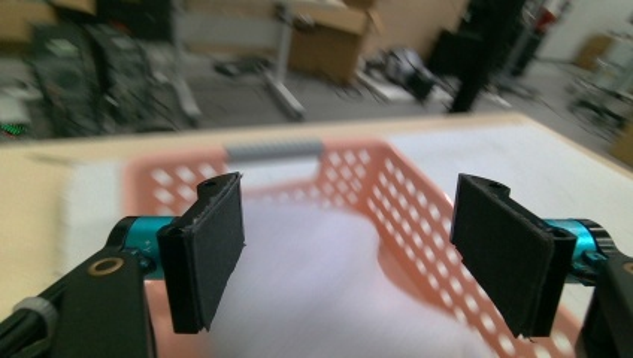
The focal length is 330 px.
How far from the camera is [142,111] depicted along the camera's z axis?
1.522 meters

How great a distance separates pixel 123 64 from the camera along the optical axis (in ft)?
4.485

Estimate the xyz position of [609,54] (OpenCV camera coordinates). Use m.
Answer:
(3.387, -1.442, 3.724)

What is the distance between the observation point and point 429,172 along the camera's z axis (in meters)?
0.433

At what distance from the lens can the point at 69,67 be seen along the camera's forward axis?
1.190 m

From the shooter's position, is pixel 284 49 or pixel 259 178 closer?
pixel 259 178

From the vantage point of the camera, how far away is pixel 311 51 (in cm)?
236.3

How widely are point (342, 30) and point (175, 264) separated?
239.1 cm

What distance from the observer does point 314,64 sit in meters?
2.419

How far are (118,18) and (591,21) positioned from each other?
4955 millimetres

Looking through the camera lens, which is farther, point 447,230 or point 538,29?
point 538,29

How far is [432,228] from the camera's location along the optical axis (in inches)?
9.75

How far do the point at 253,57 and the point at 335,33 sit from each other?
61.6 centimetres

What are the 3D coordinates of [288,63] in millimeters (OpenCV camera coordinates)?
(-213, -879, 2460)

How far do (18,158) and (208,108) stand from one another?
1509mm

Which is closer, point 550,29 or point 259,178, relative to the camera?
point 259,178

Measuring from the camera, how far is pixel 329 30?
7.341 feet
